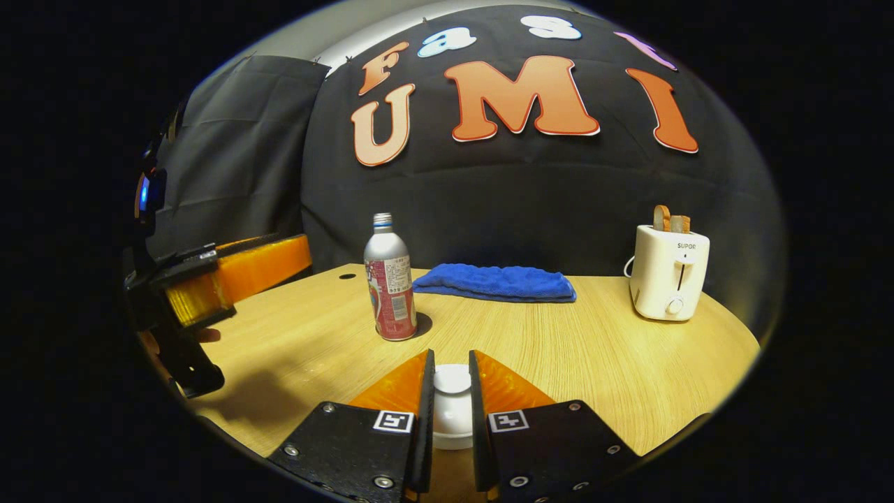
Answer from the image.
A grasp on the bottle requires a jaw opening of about 0.061 m.
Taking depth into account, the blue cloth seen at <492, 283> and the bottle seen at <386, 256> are 0.279 m apart.
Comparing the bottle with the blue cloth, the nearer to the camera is the bottle.
